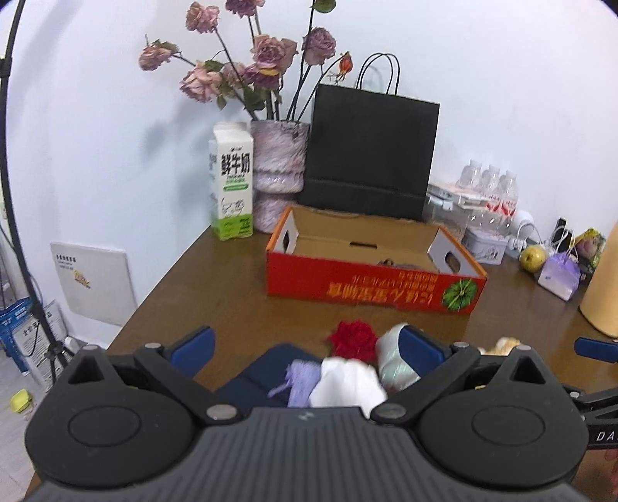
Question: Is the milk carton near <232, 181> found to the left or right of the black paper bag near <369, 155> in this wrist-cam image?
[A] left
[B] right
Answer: A

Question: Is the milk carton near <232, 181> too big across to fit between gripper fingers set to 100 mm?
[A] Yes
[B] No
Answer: B

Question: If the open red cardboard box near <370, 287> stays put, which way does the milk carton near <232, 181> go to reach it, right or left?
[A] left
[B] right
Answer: B

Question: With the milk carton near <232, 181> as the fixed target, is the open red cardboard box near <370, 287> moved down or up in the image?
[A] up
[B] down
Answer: A

